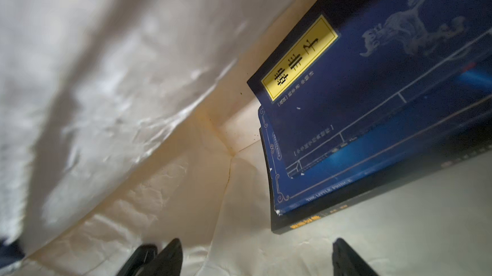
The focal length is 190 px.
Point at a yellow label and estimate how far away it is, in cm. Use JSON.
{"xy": [320, 36], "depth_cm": 19.3}
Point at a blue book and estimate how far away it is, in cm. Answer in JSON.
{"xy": [392, 32], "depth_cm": 14.6}
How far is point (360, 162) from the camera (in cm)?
15.7
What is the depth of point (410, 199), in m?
0.14
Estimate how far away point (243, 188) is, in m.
0.27
